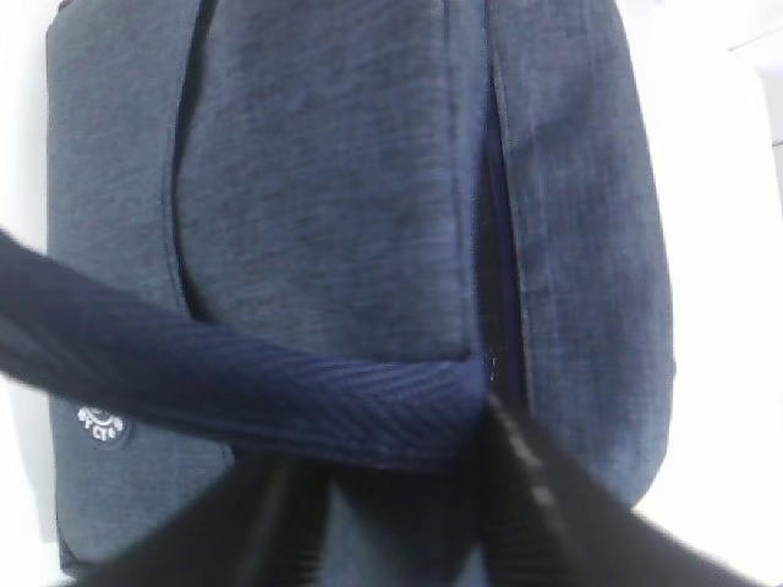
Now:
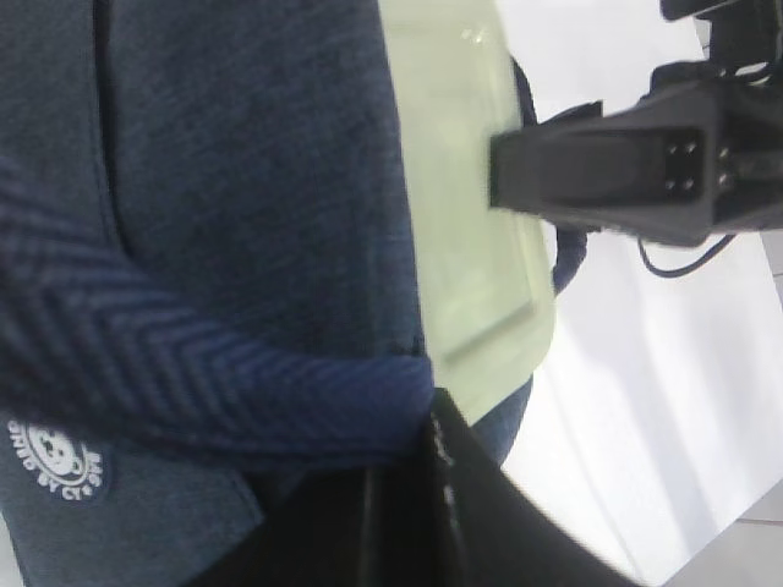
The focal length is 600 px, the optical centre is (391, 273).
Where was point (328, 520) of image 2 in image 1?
on the gripper
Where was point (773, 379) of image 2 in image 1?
out of view
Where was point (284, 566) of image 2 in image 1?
on the gripper
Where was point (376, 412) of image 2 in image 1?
moved
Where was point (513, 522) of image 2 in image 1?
on the gripper
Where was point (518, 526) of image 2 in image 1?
on the gripper
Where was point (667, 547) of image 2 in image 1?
out of view
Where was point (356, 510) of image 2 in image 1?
on the gripper
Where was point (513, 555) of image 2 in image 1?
on the gripper
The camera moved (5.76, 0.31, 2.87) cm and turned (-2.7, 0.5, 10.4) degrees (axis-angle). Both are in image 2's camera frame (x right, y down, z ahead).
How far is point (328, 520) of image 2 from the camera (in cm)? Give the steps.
Same point in image 1: it moves with the camera, so can't triangulate
Depth by eye ≈ 7.9 cm
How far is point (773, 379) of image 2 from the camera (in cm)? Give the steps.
Same point in image 1: out of view, so can't triangulate
Depth by eye ≈ 58.5 cm
